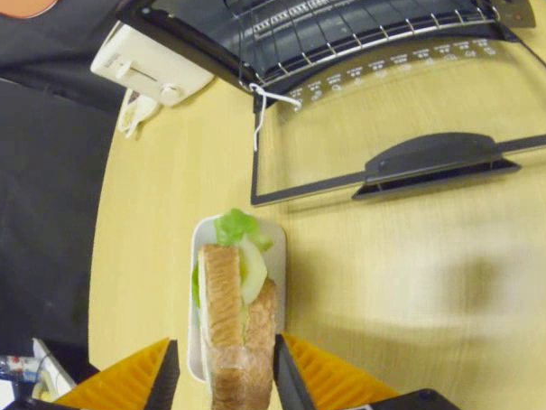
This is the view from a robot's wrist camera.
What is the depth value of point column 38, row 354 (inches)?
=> Approx. 19.4 in.
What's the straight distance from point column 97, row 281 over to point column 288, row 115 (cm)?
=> Approx. 45.5 cm.
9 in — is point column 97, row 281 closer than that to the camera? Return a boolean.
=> False
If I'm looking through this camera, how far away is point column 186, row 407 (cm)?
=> Approx. 22.8 cm.
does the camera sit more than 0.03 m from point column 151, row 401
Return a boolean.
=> True
